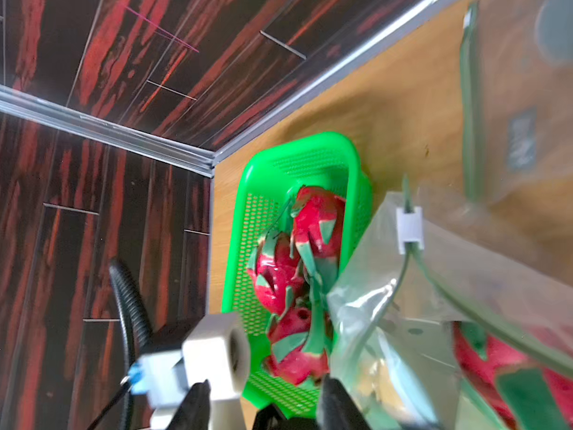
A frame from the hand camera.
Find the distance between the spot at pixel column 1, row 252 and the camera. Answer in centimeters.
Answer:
58.1 centimetres.
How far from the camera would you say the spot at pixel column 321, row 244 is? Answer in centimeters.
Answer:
42.5 centimetres.
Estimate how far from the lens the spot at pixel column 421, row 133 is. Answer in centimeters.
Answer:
45.5 centimetres.
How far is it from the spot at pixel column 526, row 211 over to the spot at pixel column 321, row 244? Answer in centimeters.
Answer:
21.8 centimetres.
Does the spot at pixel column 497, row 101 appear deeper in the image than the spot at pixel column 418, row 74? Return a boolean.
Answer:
False
